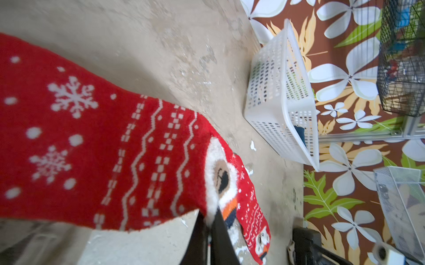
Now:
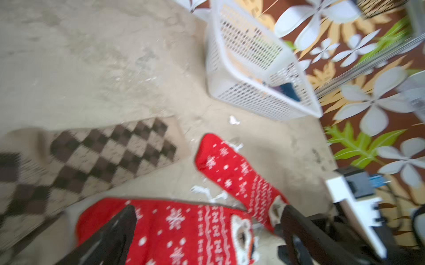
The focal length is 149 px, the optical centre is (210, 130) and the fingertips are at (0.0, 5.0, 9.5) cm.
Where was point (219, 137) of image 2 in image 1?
[241, 159]
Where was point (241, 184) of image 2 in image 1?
[246, 210]
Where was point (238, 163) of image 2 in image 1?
[249, 189]
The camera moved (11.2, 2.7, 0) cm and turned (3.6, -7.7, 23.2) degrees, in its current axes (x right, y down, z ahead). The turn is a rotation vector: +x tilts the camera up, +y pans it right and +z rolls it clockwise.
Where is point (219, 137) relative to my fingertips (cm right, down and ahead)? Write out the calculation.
In image 1: (241, 159)
Lens distortion: small
Corrected for the turn = (241, 159) rotated by (-3.6, 7.7, -23.2) degrees = (274, 150)
Parallax in x = 274 − 219 = 55 px
Pixels from centre = 274 − 210 = 64 px
Depth = (focal length × move right − pixels from centre × move ahead) / parallax = (149 × 11.2 − 64 × 0) / 55 = (1668.8 − 0) / 55 = 1668.8 / 55 = 30.3 cm
Right of the camera ≈ 1.7 cm
Down from the camera ≈ 1.3 cm
Offset = (right, down, depth) − fingertips = (1.7, 1.3, 30.3) − (0.0, 5.0, 9.5) = (1.7, -3.7, 20.8) cm
Is that point where the fingertips would close? no
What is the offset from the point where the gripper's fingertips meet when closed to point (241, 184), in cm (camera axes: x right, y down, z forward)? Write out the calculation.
In image 1: (246, 210)
Lens distortion: small
Corrected for the turn = (246, 210) rotated by (-3.6, 7.7, -23.2) degrees = (303, 200)
Parallax in x = 303 − 241 = 62 px
Pixels from centre = 303 − 210 = 93 px
Depth = (focal length × move right − pixels from centre × move ahead) / parallax = (149 × 11.2 − 93 × 0) / 62 = (1668.8 − 0) / 62 = 1668.8 / 62 = 26.9 cm
Right of the camera ≈ 5.5 cm
Down from the camera ≈ 9.3 cm
Offset = (right, down, depth) − fingertips = (5.5, 9.3, 26.9) − (0.0, 5.0, 9.5) = (5.5, 4.3, 17.4) cm
Is that point where the fingertips would close? no
